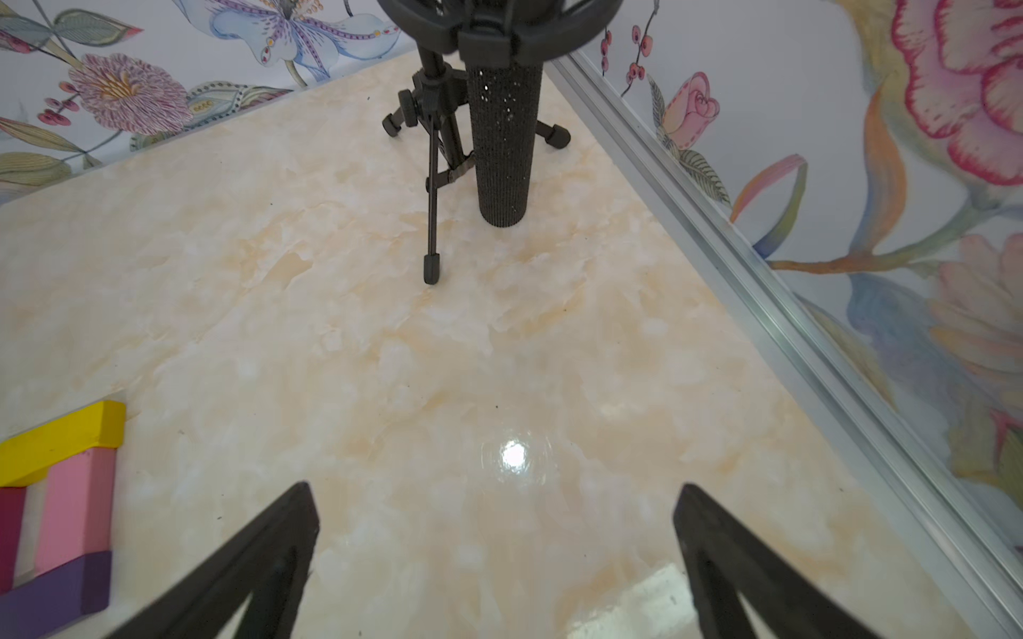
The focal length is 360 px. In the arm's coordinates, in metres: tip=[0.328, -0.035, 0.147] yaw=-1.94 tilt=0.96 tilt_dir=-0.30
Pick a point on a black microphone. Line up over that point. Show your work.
Black microphone: at (501, 139)
Going straight down, the gripper lands at: (526, 515)
Offset right in the picture ≈ -0.005 m
Offset up in the picture ≈ 0.181 m
Picture right, in the arm's axes = (cos(yaw), sin(yaw)) = (cos(-1.94), sin(-1.94)) = (-0.361, -0.933)
Picture up, in the arm's axes = (-sin(yaw), cos(yaw)) = (0.933, -0.361)
Move = offset right × picture right + offset up × picture up = -0.005 × (-0.361, -0.933) + 0.181 × (0.933, -0.361) = (0.171, -0.061) m
Goal = tip + move = (0.328, -0.035) + (0.171, -0.061) = (0.499, -0.096) m
Length of the move = √(0.171² + (-0.061)²) = 0.182 m
Already lined up (within 0.02 m)? 0.182 ≥ 0.02, so no
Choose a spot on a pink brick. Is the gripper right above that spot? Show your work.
Pink brick: at (78, 509)
Going straight down, the gripper lands at: (526, 515)
Offset right in the picture ≈ -0.277 m
Offset up in the picture ≈ 0.000 m
Picture right, in the arm's axes = (cos(yaw), sin(yaw)) = (cos(-1.94), sin(-1.94)) = (-0.361, -0.933)
Picture up, in the arm's axes = (-sin(yaw), cos(yaw)) = (0.933, -0.361)
Move = offset right × picture right + offset up × picture up = -0.277 × (-0.361, -0.933) + 0.000 × (0.933, -0.361) = (0.100, 0.258) m
Goal = tip + move = (0.328, -0.035) + (0.100, 0.258) = (0.428, 0.223) m
Length of the move = √(0.100² + 0.258²) = 0.277 m
Lined up (within 0.02 m)? 0.277 ≥ 0.02, so no
